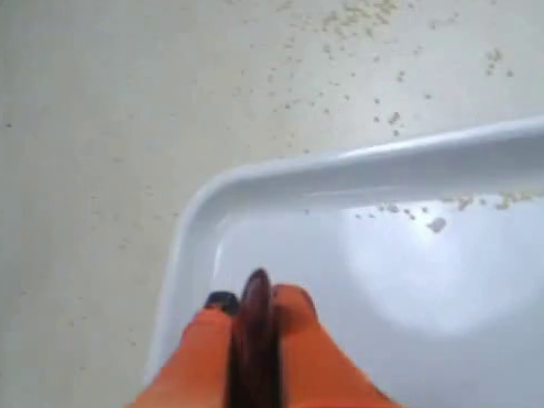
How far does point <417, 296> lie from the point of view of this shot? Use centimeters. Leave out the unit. 16.9
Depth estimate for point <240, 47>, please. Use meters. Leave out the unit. 0.277
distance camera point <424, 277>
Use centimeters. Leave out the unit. 17.0
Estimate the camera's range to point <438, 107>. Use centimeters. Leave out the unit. 19.5
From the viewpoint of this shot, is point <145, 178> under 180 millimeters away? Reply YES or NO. NO
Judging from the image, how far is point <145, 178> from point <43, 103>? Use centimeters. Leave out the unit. 16.1
